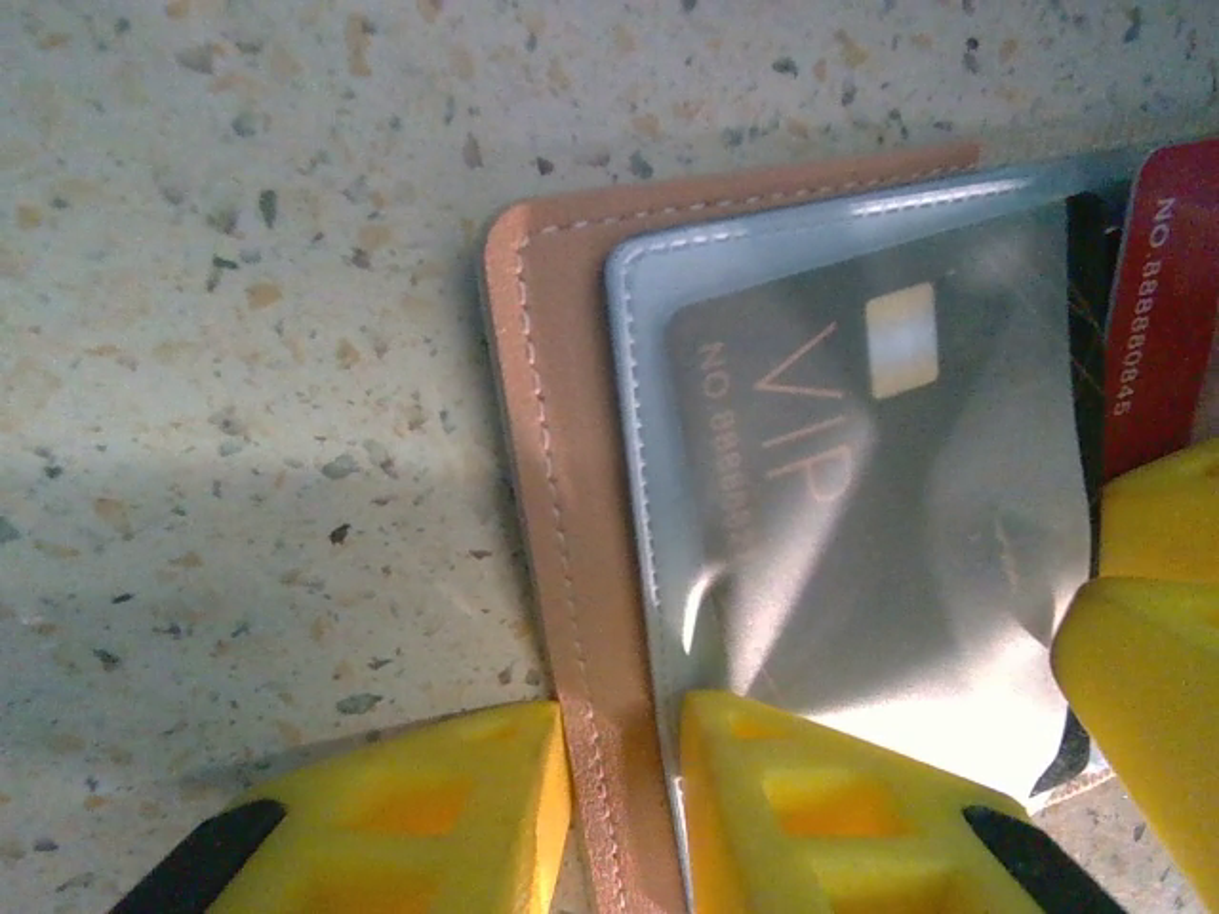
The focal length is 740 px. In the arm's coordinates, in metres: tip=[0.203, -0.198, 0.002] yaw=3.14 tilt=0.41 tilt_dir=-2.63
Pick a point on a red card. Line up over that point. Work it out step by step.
Red card: at (1166, 294)
Spot straight below the gripper: (619, 728)
Offset right in the image ≈ 0.066 m
Offset up in the image ≈ 0.053 m
Image right, in the arm's axes = (cos(yaw), sin(yaw)) = (cos(3.14), sin(3.14)) = (-1.000, 0.002)
Image up, in the arm's axes = (-sin(yaw), cos(yaw)) = (-0.002, -1.000)
Move = offset right × image right + offset up × image up = 0.066 × (-1.000, 0.002) + 0.053 × (-0.002, -1.000) = (-0.066, -0.053) m
Target = tip + move = (0.203, -0.198) + (-0.066, -0.053) = (0.137, -0.251) m
Length of the move = √((-0.066)² + (-0.053)²) = 0.085 m
Lined up to begin with (within 0.02 m)? 0.085 ≥ 0.02, so no
